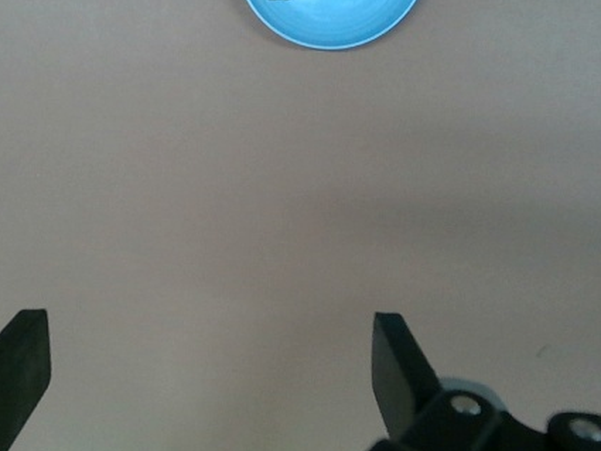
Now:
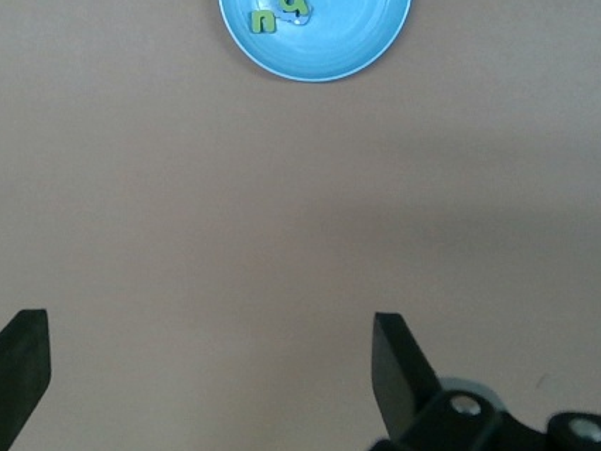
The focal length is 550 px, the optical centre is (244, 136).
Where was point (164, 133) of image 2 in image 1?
[177, 98]
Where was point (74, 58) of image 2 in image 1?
[88, 21]
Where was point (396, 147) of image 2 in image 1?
[408, 118]
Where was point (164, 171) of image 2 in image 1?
[176, 136]
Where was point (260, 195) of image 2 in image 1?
[271, 162]
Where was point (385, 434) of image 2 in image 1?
on the gripper
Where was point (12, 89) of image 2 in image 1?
[25, 51]
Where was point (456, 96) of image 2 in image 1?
[469, 68]
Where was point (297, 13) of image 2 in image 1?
out of view
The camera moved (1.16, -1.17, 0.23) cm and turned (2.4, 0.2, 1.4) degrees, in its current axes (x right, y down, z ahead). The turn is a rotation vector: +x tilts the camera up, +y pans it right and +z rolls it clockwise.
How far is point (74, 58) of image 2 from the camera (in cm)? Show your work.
Match in image 1: (88, 21)
Lens distortion: small
Without the rotation = (88, 21) rotated by (-2.4, -0.2, -1.4) degrees = (85, 49)
Disparity in x = 85 - 74 = 11 px
Pixels from centre = 85 - 244 = -159 px
Depth = (focal length * move right - pixels from centre * move ahead) / disparity = (550 * 1.16 - (-159) * 0.23) / 11 = (638 - (-36.57)) / 11 = 674.57 / 11 = 61.3 cm
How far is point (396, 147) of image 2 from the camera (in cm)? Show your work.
Match in image 1: (408, 118)
Lens distortion: small
Without the rotation = (408, 118) rotated by (-2.4, -0.2, -1.4) degrees = (406, 137)
Disparity in x = 406 - 396 = 10 px
Pixels from centre = 406 - 244 = 162 px
Depth = (focal length * move right - pixels from centre * move ahead) / disparity = (550 * 1.16 - 162 * 0.23) / 10 = (638 - 37.26) / 10 = 600.74 / 10 = 60.1 cm
